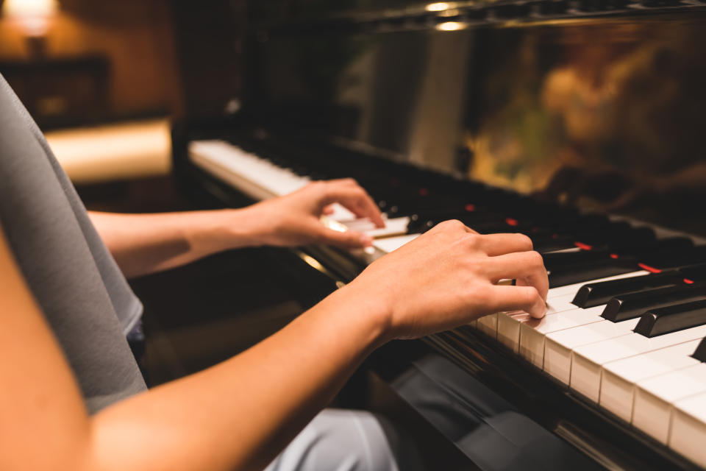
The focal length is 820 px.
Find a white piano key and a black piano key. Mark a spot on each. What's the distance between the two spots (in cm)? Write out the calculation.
White piano key: at (640, 372), depth ≈ 45.7 cm
Black piano key: at (623, 287), depth ≈ 55.0 cm
Gap in the image plane ≈ 4.7 cm
Depth gap = 55.0 - 45.7 = 9.3 cm
Total distance = √(gap in the image plane² + depth gap²) = √(4.7² + 9.3²) = 10.4 cm
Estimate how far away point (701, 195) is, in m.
0.602
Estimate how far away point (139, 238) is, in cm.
74.6
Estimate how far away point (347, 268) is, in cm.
69.9
